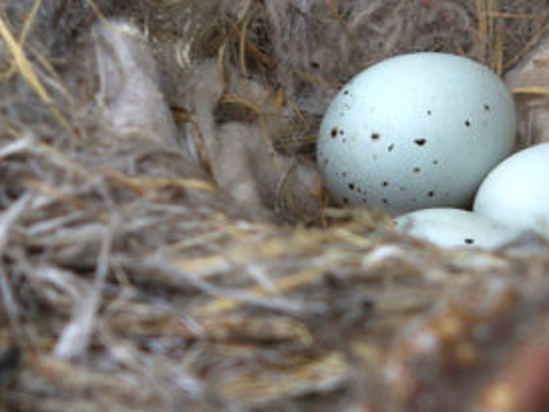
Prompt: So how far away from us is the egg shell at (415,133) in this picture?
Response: About 6.4 in.

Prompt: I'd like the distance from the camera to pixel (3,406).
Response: About 4.9 in.

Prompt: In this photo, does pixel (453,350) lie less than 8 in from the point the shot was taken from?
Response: Yes.

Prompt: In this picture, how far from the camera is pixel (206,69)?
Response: About 6.7 in.

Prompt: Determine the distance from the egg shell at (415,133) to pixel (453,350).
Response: About 2.0 in.

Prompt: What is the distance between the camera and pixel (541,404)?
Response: About 4.4 in.

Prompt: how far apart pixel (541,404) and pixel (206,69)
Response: About 2.7 in.

